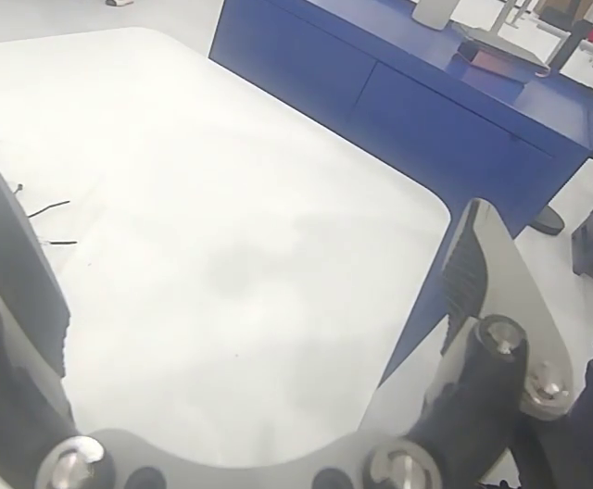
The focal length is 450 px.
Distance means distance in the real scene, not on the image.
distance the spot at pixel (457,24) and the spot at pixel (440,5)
15.4 centimeters
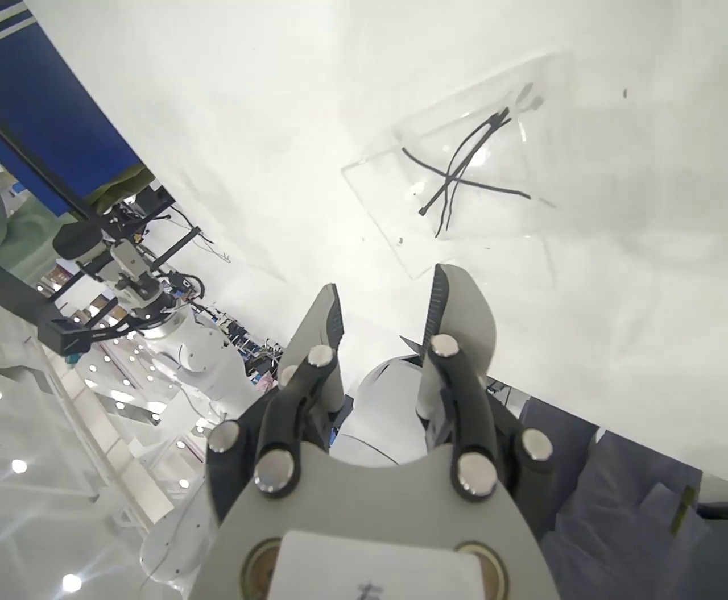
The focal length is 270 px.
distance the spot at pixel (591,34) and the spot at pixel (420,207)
11.3 centimeters
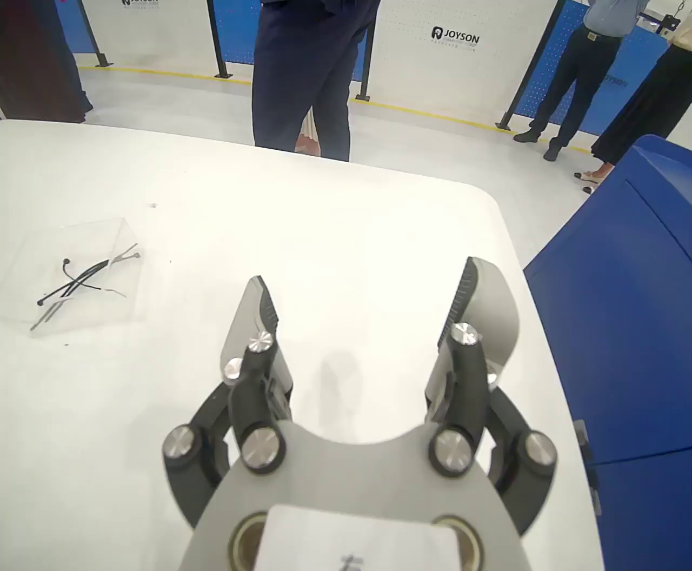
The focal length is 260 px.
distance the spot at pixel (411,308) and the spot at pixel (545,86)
295.0 centimeters
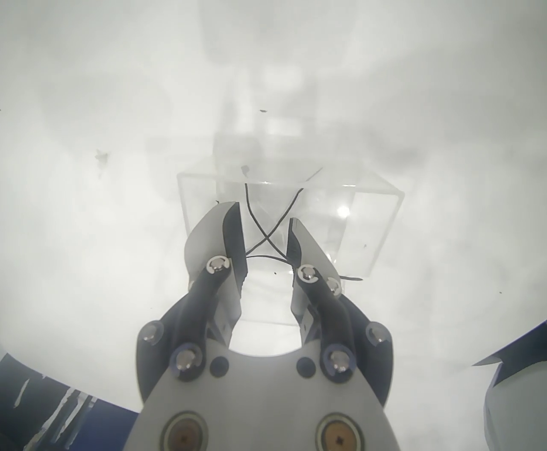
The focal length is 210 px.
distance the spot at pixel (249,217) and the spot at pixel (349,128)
7.9 centimeters
